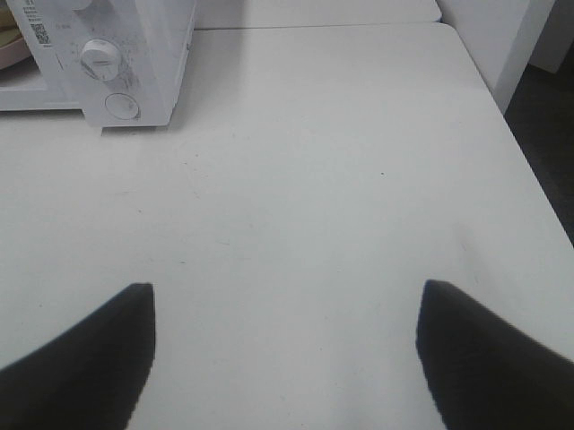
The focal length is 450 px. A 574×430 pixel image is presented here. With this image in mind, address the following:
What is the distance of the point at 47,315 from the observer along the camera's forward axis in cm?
38.8

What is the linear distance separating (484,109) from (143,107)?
40.8 cm

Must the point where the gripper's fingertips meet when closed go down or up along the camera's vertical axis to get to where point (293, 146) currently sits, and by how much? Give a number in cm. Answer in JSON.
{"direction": "up", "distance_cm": 9.1}

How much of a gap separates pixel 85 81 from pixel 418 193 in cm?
36.7

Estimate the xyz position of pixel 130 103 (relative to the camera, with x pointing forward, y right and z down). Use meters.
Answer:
(0.495, -0.172, -0.104)

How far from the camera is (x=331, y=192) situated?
1.546ft

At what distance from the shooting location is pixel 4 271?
41.7cm

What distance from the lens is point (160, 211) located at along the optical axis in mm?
458

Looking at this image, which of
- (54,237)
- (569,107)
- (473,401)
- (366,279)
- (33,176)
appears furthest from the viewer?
(569,107)

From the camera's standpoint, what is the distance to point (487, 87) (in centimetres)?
59.5

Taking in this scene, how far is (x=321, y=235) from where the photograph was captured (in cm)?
43.5

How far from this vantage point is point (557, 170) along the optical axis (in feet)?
4.978

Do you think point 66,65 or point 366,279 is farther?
point 66,65

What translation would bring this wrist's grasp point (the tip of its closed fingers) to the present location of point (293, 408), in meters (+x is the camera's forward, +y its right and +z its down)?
(0.213, 0.005, 0.125)

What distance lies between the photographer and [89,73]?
448 millimetres

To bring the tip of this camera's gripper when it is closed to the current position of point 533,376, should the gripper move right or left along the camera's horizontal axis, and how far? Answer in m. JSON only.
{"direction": "right", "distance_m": 0.040}

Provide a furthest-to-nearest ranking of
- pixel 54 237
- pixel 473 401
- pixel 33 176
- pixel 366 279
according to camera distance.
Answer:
pixel 33 176, pixel 54 237, pixel 366 279, pixel 473 401

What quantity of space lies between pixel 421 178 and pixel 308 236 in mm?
145

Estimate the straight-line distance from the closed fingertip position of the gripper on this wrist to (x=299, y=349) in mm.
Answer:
258

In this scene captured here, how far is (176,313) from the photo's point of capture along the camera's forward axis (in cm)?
38.6

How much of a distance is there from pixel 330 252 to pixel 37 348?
0.260 metres

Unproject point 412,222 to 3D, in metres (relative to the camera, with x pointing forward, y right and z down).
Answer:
(0.443, 0.124, 0.025)

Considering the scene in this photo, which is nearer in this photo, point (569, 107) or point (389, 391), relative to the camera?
point (389, 391)

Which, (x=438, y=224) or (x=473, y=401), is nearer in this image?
(x=473, y=401)

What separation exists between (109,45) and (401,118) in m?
0.334

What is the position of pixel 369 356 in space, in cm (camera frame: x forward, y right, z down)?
(35.8, 6.6, 12.6)

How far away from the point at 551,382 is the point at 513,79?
58.0 cm
